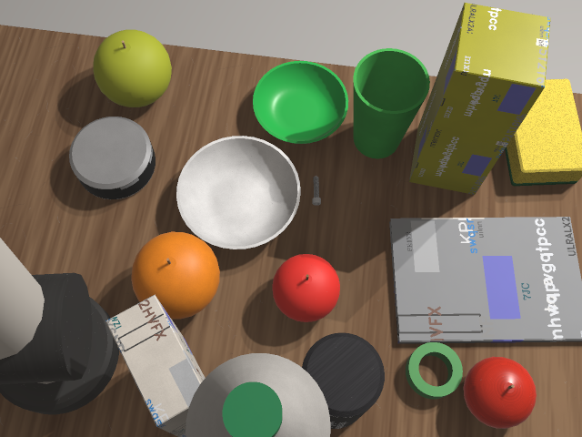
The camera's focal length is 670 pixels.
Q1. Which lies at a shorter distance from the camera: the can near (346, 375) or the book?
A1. can

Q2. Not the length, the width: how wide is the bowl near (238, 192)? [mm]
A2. 126

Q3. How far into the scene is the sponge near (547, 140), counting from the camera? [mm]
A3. 704

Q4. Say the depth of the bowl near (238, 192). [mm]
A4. 714

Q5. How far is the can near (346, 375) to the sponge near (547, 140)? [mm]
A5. 352

